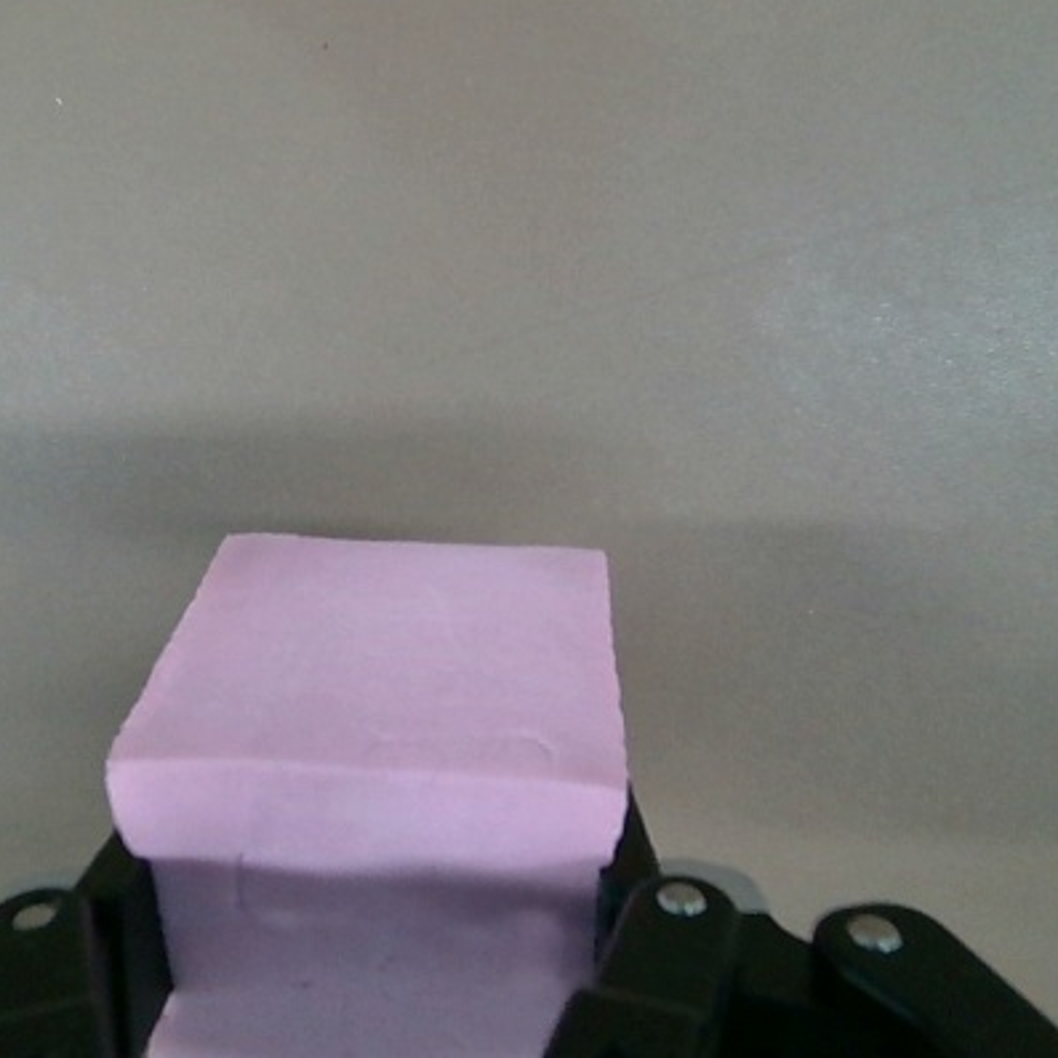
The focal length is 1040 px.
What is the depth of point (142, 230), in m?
0.289
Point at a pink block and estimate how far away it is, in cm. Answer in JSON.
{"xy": [366, 758], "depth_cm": 11.6}
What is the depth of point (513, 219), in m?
0.275
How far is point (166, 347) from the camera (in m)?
0.289
